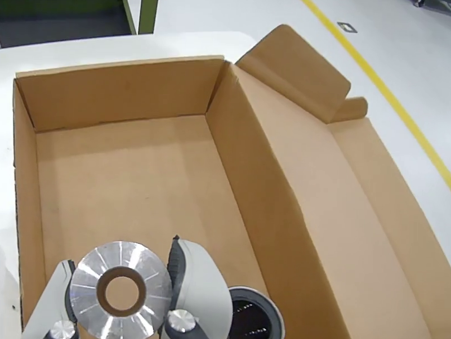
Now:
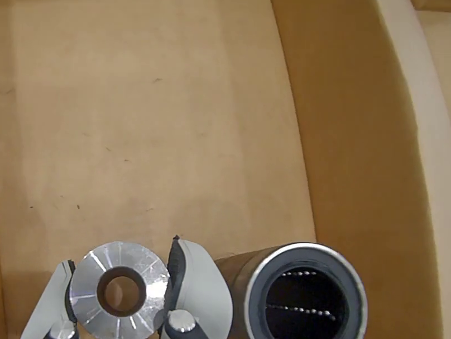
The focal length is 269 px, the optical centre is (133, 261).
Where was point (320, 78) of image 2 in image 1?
[247, 189]
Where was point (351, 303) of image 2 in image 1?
[272, 318]
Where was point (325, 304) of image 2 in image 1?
[260, 322]
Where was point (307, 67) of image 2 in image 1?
[240, 183]
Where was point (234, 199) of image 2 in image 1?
hidden
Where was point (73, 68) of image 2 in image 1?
[95, 195]
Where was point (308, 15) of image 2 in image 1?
[235, 153]
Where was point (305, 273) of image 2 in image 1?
[244, 304]
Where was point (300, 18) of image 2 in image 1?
[232, 155]
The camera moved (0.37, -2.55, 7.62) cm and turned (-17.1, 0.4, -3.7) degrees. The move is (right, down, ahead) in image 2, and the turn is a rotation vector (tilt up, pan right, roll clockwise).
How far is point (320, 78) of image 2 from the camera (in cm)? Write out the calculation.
Match in image 1: (247, 189)
Lens distortion: too large to triangulate
Depth ~ 15.2 cm
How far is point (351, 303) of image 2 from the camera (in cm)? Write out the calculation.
Match in image 1: (272, 318)
Lens distortion: too large to triangulate
Depth ~ 9.8 cm
